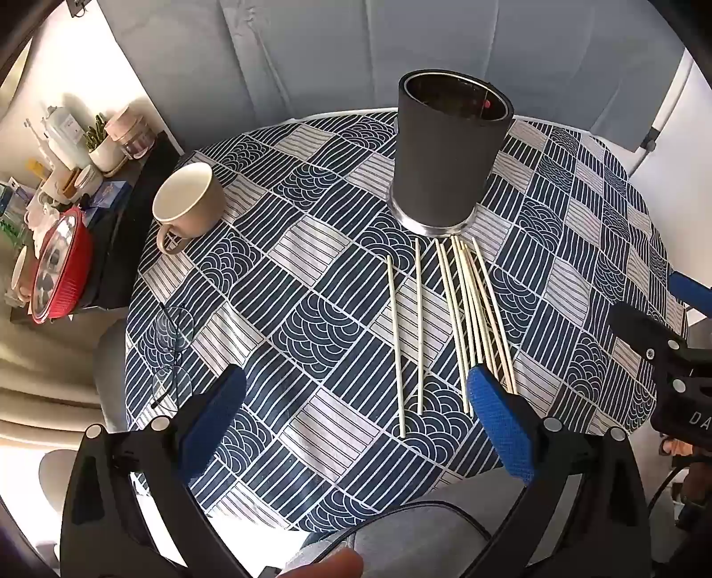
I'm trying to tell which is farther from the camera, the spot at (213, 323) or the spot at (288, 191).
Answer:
the spot at (288, 191)
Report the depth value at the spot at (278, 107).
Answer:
12.2 inches
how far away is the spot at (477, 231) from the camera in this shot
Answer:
11.1 inches
